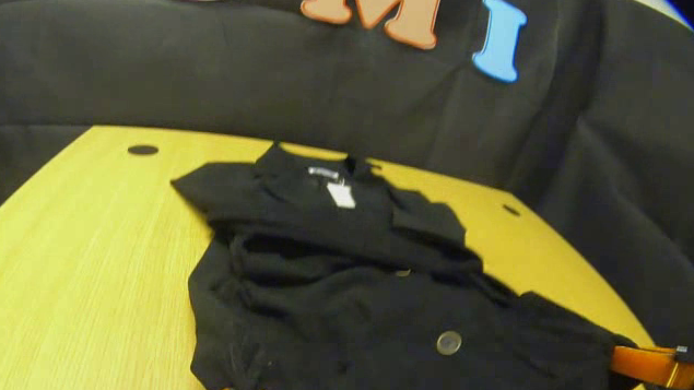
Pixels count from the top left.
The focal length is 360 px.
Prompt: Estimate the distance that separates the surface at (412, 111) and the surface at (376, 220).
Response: 50.0 cm

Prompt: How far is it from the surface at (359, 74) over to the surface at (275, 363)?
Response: 68.9 cm

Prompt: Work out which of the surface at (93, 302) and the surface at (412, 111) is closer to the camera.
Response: the surface at (93, 302)

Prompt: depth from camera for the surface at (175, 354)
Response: 18.1 cm

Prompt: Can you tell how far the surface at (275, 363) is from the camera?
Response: 19.3 cm

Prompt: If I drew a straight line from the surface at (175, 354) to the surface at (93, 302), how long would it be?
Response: 8.4 cm

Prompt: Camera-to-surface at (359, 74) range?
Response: 73.1 cm

